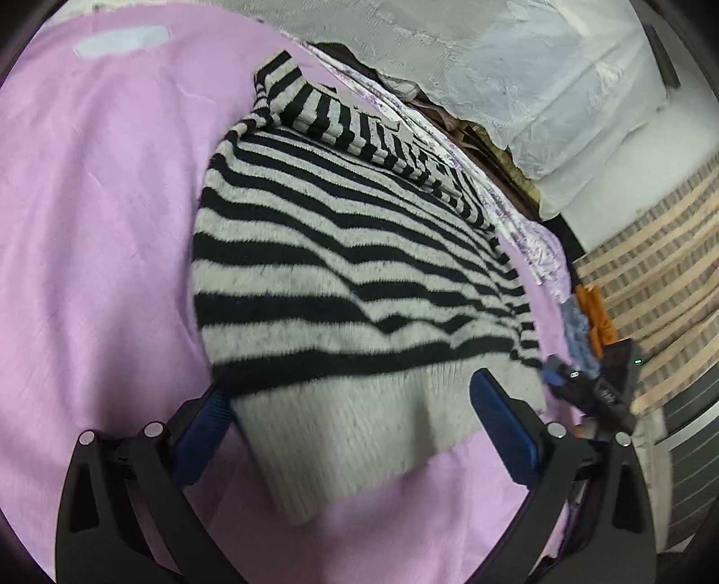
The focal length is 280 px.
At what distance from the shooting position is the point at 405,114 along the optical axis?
489 millimetres

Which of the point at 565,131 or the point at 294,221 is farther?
the point at 565,131

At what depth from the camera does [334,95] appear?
1.145 feet

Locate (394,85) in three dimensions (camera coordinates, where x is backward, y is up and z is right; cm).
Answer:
(-58.8, 57.0, 10.5)

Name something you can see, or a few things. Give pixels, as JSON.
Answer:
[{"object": "purple bedsheet", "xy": [99, 215]}]

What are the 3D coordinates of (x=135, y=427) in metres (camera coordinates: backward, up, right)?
(-0.065, -0.046, -0.077)

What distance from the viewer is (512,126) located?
59.9 centimetres

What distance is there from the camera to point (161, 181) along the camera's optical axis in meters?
0.111

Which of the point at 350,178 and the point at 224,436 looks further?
the point at 350,178

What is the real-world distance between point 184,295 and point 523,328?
35.3 cm

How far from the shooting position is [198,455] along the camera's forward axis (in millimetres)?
66

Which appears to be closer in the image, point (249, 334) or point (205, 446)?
point (205, 446)

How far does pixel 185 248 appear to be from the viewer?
10.7cm

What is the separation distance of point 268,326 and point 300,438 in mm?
47

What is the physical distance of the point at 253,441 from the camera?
0.086 m

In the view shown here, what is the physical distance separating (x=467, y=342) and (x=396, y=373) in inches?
2.76

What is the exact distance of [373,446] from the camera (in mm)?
114

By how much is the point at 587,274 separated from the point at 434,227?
2.758 ft
